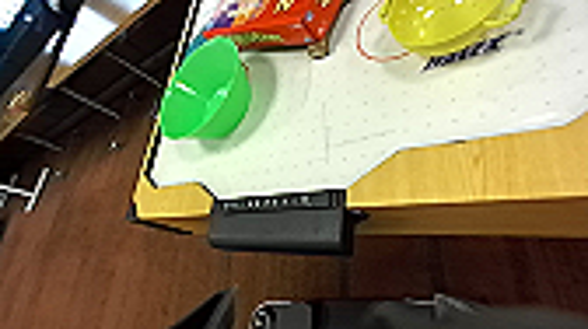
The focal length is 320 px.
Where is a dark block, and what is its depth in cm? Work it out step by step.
Location: (274, 218)
Edge pixels: (281, 194), (281, 250)
Apparent size = 250 - 194 = 56 px
Actual size ≈ 7.2 cm
Depth = focal length * actual size / apparent size = 320 * 7.2 / 56 = 41.1 cm
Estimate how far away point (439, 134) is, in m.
0.345
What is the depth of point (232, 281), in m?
1.442
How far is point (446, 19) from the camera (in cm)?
38.2
